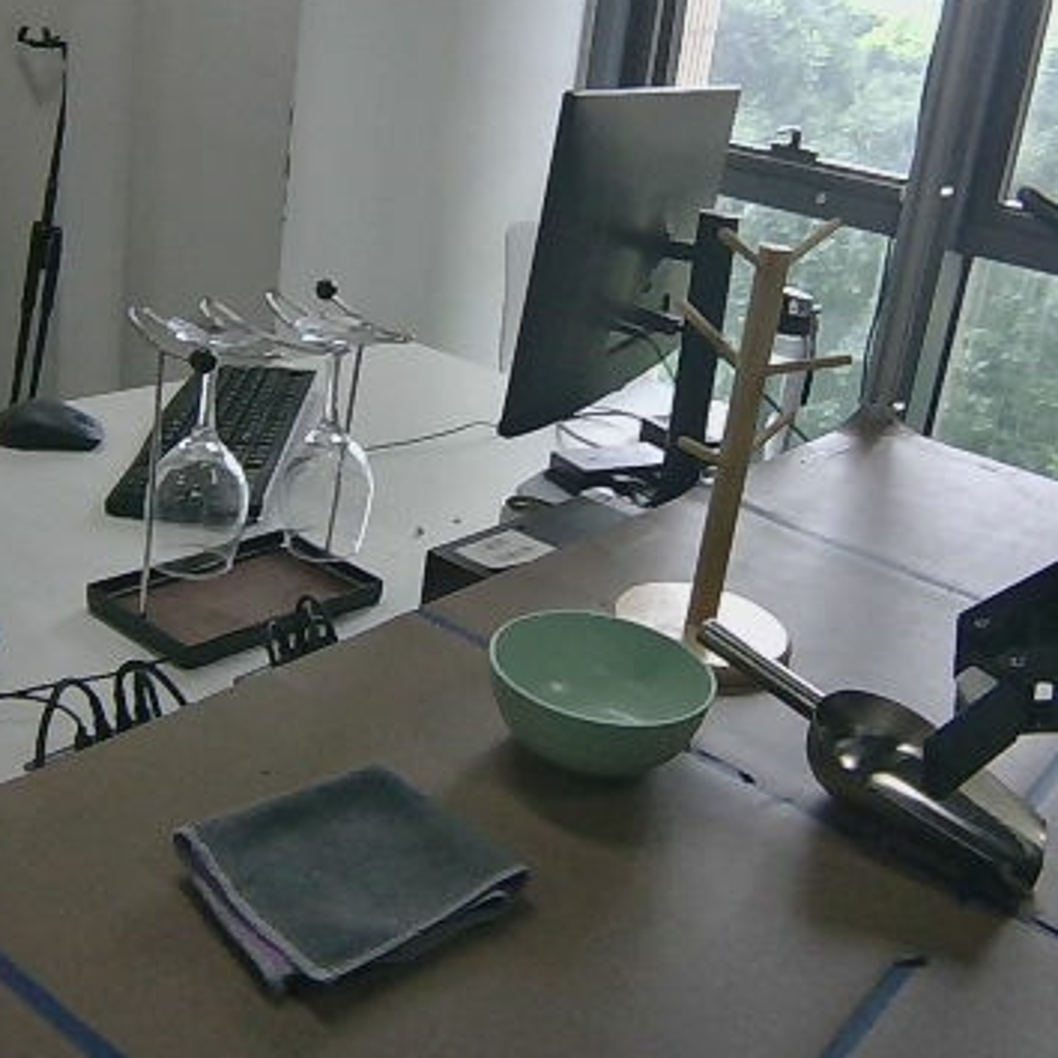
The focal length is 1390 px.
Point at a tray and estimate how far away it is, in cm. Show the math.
Location: (195, 623)
Opposite edges: (120, 631), (353, 566)
Apparent size = √((353 − 120)² + (631 − 566)²) = 242 px
Actual size ≈ 20.3 cm
Depth = focal length × actual size / apparent size = 1390 × 20.3 / 242 = 116.6 cm
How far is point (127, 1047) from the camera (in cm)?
55.6
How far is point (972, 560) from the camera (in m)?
1.190
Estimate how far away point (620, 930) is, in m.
0.672
